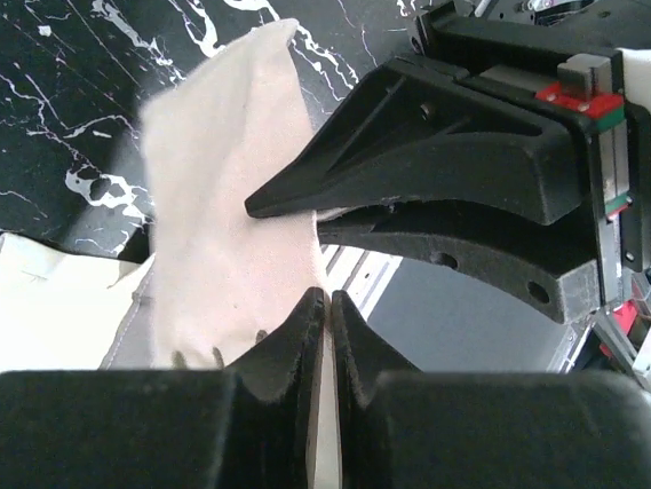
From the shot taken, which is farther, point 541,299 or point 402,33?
point 402,33

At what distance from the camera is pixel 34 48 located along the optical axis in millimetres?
262

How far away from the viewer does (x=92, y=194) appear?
29.6 cm

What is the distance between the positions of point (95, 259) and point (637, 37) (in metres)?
0.310

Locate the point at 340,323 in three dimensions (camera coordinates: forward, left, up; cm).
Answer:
(11.0, -0.4, -1.9)

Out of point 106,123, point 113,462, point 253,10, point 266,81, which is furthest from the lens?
point 253,10

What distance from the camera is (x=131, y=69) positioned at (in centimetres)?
29.3

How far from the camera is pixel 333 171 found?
0.159m

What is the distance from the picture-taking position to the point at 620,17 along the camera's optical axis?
128mm

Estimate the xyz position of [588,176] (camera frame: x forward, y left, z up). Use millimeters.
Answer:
(99, -59, 15)

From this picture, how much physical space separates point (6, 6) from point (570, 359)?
2.818 ft

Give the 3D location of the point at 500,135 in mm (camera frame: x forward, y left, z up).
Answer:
(103, -40, 25)

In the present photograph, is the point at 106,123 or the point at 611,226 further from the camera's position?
the point at 106,123

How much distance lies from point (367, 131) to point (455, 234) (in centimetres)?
4.8

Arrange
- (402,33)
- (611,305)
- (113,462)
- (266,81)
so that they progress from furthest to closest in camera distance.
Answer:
(402,33) > (266,81) > (611,305) > (113,462)

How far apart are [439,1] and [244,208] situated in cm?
36.9

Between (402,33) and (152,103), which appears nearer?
(152,103)

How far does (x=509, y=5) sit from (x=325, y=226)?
1.172 ft

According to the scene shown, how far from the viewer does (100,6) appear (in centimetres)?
27.6

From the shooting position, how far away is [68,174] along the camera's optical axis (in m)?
0.286

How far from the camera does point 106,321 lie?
0.310 metres

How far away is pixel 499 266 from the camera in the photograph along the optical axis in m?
0.131

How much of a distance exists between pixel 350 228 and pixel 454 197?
4.7cm
